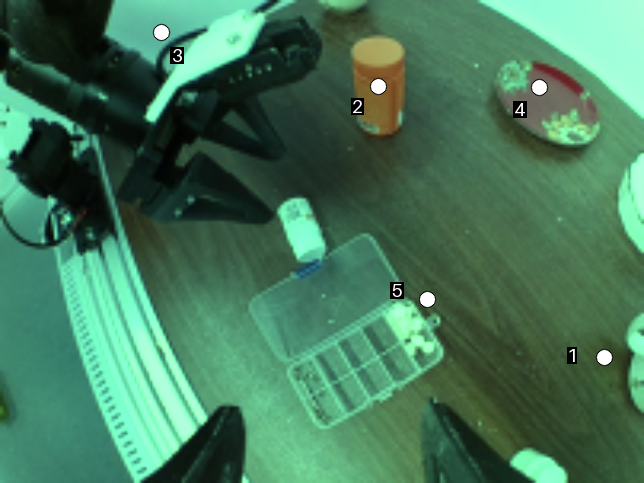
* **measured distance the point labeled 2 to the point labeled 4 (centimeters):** 25.8
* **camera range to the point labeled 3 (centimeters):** 49.2
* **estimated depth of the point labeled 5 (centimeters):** 30.5
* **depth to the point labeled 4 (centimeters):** 37.6
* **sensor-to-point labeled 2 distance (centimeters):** 31.0
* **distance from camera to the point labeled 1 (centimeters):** 24.9
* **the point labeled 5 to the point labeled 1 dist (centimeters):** 20.3
